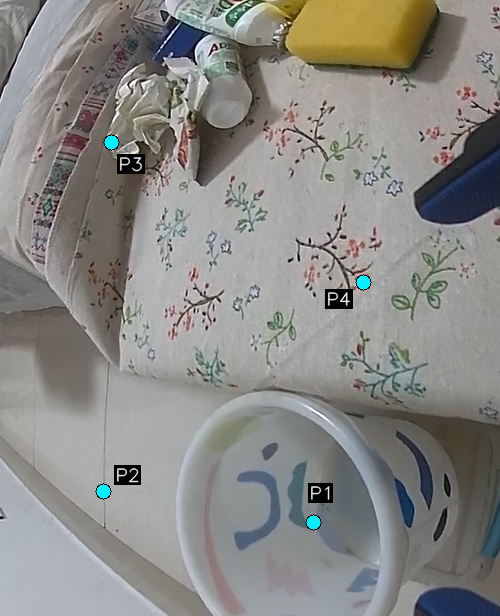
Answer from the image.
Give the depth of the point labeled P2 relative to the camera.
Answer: 99.4 cm
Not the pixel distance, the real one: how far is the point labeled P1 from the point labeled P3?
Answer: 42.1 cm
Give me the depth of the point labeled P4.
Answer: 22.0 cm
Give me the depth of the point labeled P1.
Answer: 39.8 cm
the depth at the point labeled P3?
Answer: 37.3 cm
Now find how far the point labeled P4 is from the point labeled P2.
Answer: 100.4 cm
